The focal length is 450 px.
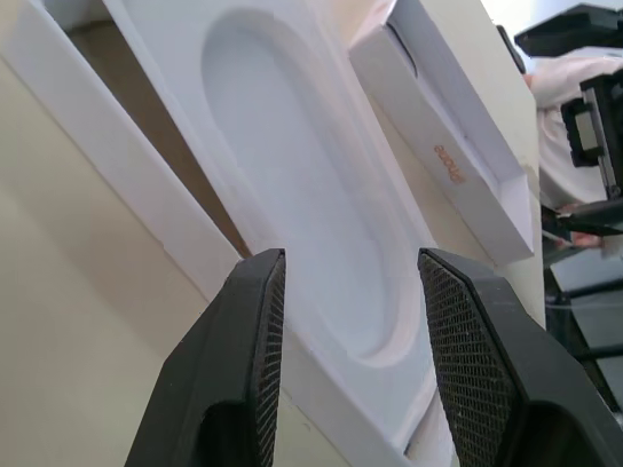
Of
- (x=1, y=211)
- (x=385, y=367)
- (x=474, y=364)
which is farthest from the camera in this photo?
(x=385, y=367)

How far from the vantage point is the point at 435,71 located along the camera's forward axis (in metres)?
0.338

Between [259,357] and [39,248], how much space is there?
71mm

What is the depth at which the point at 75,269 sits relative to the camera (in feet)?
0.365

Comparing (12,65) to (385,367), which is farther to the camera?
(385,367)

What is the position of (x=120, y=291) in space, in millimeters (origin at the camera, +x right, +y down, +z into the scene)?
(-50, 15, 118)

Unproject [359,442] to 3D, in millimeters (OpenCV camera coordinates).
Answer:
(15, 68, 146)

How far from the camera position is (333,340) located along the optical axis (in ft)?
0.456

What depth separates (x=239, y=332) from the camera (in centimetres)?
6.9

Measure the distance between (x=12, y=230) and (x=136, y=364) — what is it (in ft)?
0.144

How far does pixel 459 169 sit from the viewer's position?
0.940 ft

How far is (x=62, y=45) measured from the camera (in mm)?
107

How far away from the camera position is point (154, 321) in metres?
0.122

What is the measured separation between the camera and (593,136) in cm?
23.8

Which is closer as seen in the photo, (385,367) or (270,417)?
(270,417)

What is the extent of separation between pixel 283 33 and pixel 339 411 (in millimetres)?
137

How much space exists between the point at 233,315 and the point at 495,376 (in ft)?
0.132

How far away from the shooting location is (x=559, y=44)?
0.664 feet

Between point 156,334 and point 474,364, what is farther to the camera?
point 156,334

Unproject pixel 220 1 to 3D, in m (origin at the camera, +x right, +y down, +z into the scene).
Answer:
(-0.029, -0.073, 0.140)

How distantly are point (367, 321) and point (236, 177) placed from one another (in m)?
0.084

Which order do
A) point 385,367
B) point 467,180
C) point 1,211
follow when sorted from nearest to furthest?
point 1,211 < point 385,367 < point 467,180

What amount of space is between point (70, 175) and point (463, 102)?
0.309 metres
